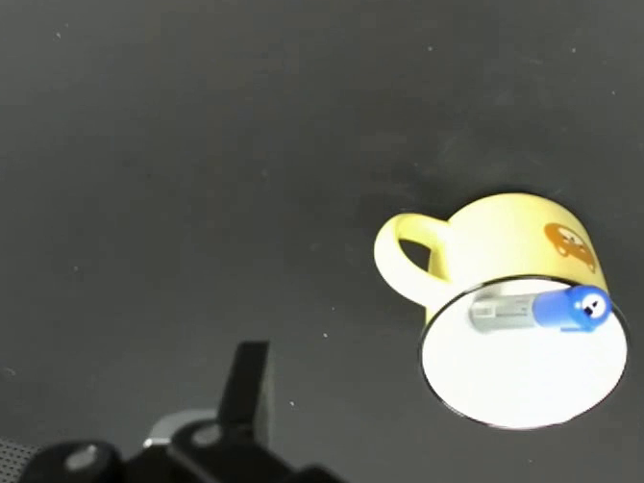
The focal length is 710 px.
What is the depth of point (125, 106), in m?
0.37
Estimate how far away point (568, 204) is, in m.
0.38
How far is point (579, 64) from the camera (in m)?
0.33
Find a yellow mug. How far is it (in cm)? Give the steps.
Pixel: (510, 237)
Opposite edges: (379, 271), (588, 236)
Apparent size = √((588 − 379)² + (271 − 236)²) = 212 px
Real size ≈ 10.7 cm
Depth = focal length × real size ÷ apparent size = 710 × 10.7 ÷ 212 = 35.8 cm
